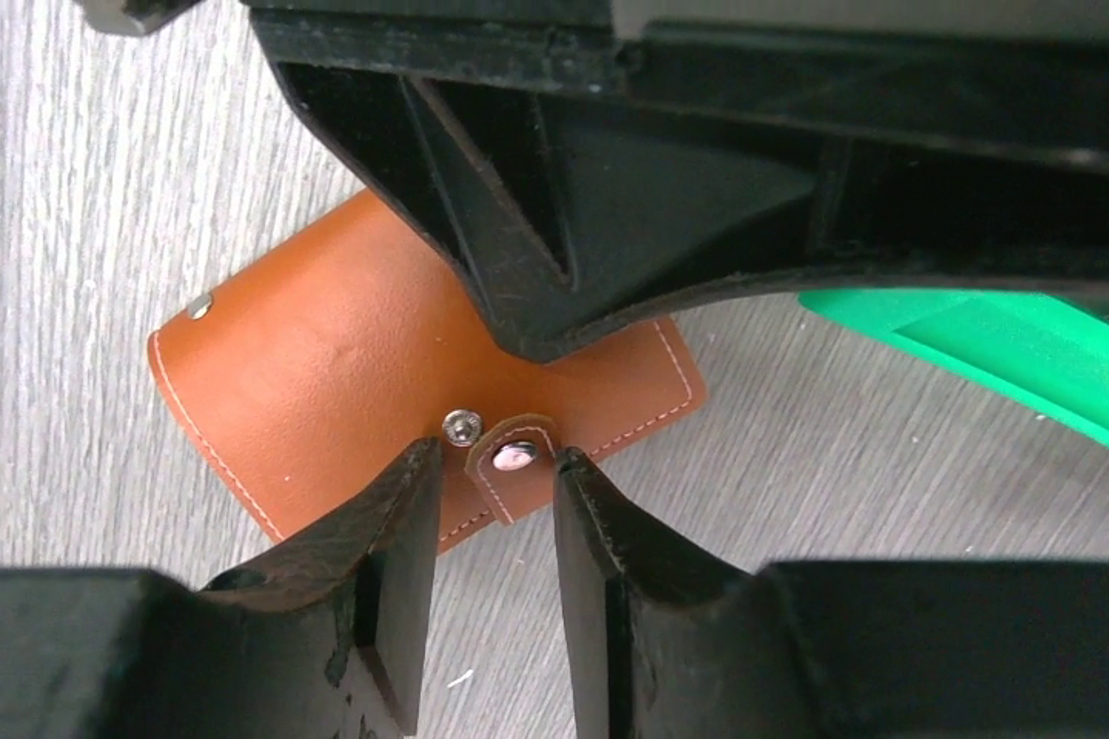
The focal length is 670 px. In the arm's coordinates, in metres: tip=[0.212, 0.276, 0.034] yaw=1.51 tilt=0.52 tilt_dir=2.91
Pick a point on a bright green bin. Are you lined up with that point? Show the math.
Bright green bin: at (1066, 357)
Where the gripper would land: (494, 458)
Offset right in the image: about 0.113 m
Offset up in the image: about 0.027 m
Image right, in the arm's axes = (cos(yaw), sin(yaw)) = (cos(1.51), sin(1.51)) = (0.061, 0.998)
Image up, in the arm's axes = (-sin(yaw), cos(yaw)) = (-0.998, 0.061)
Move = offset right * image right + offset up * image up = 0.113 * (0.061, 0.998) + 0.027 * (-0.998, 0.061) = (-0.020, 0.114) m
Goal = tip + move = (0.212, 0.276) + (-0.020, 0.114) = (0.192, 0.390) m
Distance to move = sqrt((-0.020)^2 + 0.114^2) = 0.116 m
Lined up (within 0.02 m)? 0.116 >= 0.02, so no
